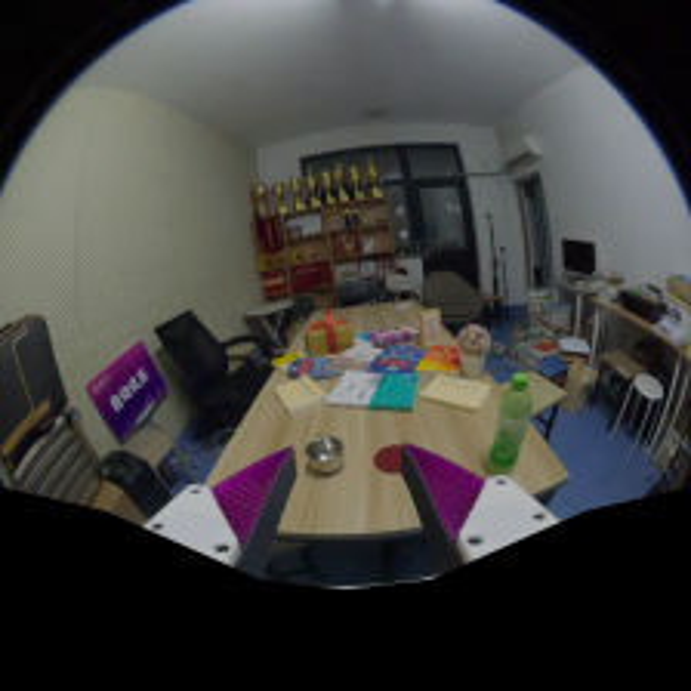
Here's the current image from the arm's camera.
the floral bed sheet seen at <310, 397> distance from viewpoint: no floral bed sheet visible
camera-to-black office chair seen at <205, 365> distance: 1.63 m
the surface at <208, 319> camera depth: 2.22 m
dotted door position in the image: dotted door not visible
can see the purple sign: yes
